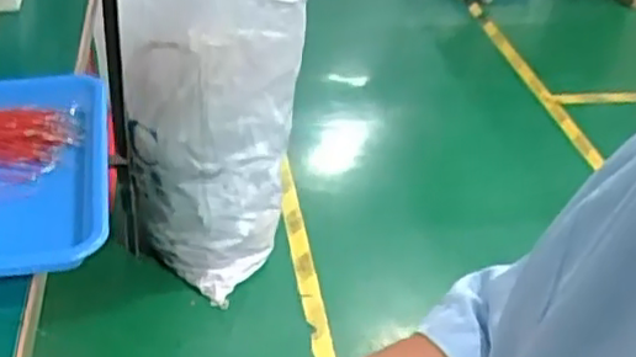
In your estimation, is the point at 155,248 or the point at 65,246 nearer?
the point at 65,246

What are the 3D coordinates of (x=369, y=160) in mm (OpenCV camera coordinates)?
(136, -48, 2205)

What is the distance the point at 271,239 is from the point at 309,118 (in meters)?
0.617

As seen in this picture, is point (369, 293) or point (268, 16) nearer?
point (268, 16)

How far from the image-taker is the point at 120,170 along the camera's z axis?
1.506 m

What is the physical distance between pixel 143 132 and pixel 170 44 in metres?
0.193

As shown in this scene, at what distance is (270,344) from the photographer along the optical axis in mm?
1508

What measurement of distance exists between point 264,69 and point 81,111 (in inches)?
27.63

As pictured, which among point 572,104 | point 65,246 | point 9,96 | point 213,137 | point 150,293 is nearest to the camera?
point 65,246

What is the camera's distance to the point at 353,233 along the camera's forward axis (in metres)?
1.858

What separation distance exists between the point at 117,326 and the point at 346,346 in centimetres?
45.7

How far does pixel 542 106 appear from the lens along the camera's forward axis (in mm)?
2389

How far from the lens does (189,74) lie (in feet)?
4.238

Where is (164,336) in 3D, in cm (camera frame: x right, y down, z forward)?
(-29.1, 30.0, 145.8)

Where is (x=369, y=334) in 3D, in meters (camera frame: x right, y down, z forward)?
(0.101, 0.319, 1.623)

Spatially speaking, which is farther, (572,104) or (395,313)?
(572,104)

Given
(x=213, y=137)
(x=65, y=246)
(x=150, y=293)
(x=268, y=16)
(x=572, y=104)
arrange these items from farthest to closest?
1. (x=572, y=104)
2. (x=150, y=293)
3. (x=213, y=137)
4. (x=268, y=16)
5. (x=65, y=246)

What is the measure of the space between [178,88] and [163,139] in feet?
0.410

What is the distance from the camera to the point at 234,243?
153.9 centimetres

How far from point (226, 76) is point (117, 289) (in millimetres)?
470

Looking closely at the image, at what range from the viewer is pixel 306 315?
155.7 centimetres

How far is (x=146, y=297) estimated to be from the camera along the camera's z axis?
1.494 m

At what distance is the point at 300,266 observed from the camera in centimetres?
162.1
